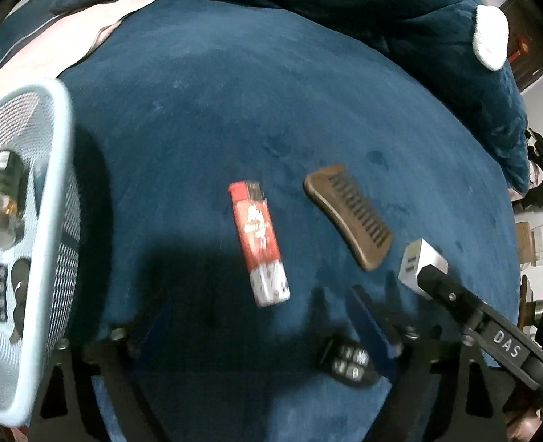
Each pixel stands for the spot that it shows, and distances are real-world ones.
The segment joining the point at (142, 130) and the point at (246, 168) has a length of 0.095 m.
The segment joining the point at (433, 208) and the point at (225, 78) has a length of 0.273 m.
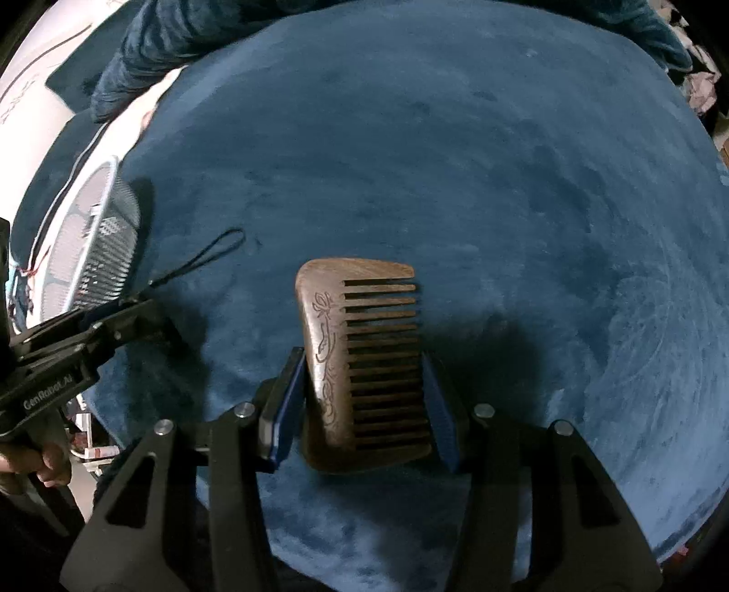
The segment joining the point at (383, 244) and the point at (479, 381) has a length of 0.095 m.
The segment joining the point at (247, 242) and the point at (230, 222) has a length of 0.031 m.
